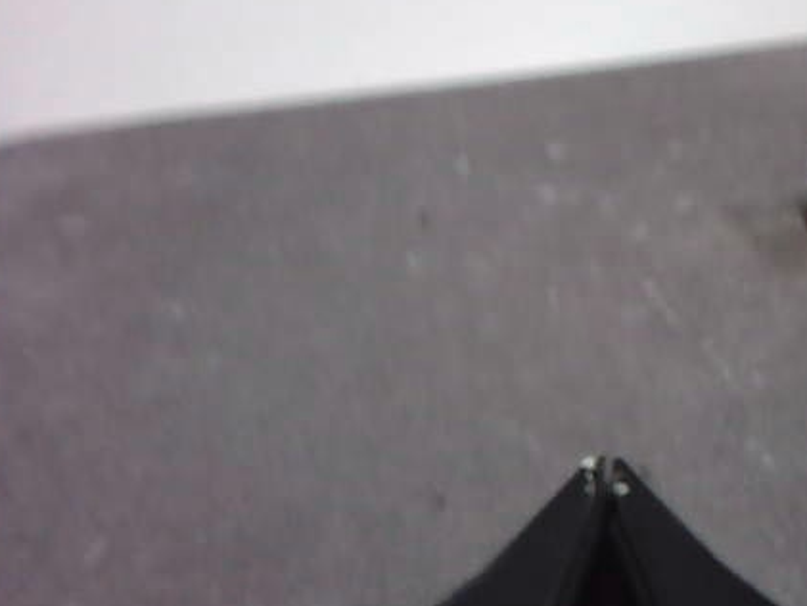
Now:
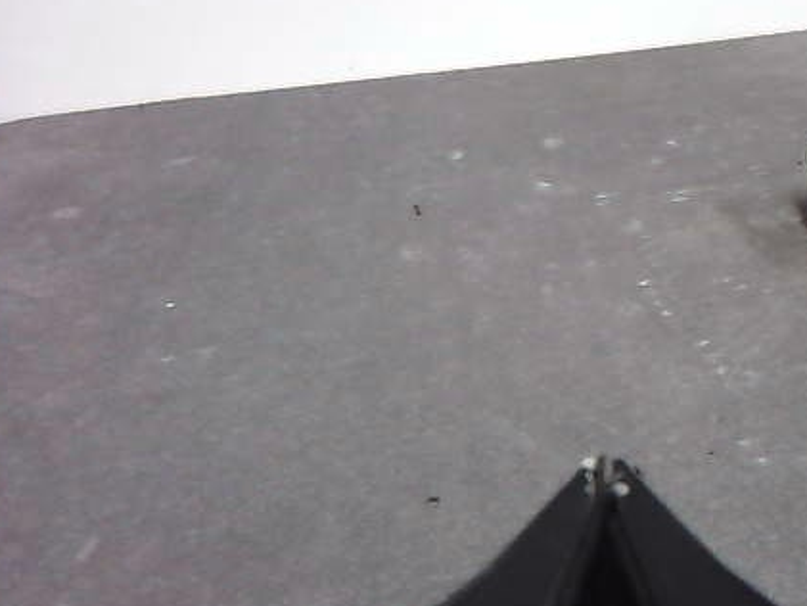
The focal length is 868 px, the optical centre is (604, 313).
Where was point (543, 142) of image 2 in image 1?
[547, 151]
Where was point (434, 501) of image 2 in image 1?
[440, 502]
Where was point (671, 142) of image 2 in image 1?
[676, 149]
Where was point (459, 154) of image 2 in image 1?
[463, 163]
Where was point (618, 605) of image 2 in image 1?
on the gripper
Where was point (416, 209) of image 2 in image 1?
[422, 218]
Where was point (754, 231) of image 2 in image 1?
[759, 235]
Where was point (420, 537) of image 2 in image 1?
[426, 539]
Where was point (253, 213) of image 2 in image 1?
[260, 222]
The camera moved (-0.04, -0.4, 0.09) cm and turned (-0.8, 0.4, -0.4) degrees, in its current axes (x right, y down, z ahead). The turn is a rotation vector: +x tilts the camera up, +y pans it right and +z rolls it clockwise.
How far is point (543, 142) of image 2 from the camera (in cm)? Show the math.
Same point in image 1: (547, 151)
Lens distortion: small
With the camera's turn undone = (547, 151) rotated by (0.8, -0.4, 0.4) degrees = (542, 138)
Shift in y = 138 − 142 = -4 px, too small to triangulate
Depth by eye ≈ 59.7 cm
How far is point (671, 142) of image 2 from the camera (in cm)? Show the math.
Same point in image 1: (676, 149)
Lens distortion: small
With the camera's turn undone = (676, 149) rotated by (0.8, -0.4, 0.4) degrees = (671, 137)
Shift in y = 137 − 142 = -5 px, too small to triangulate
Depth by eye ≈ 58.6 cm
